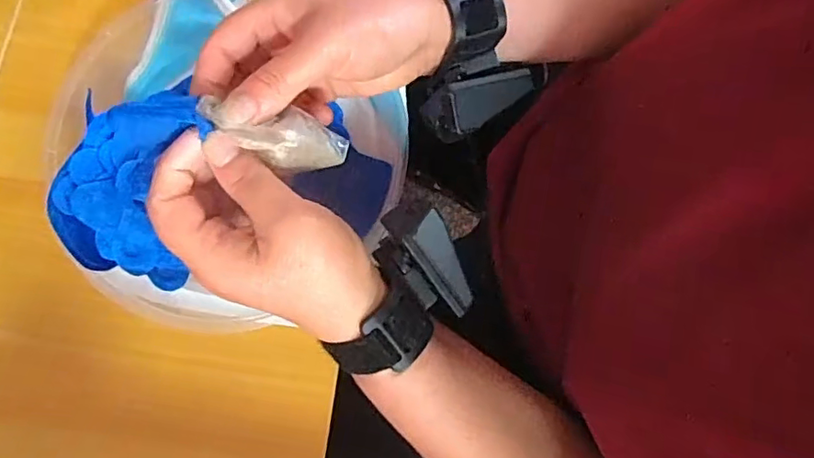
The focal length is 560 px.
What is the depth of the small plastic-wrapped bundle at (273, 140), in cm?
29.4
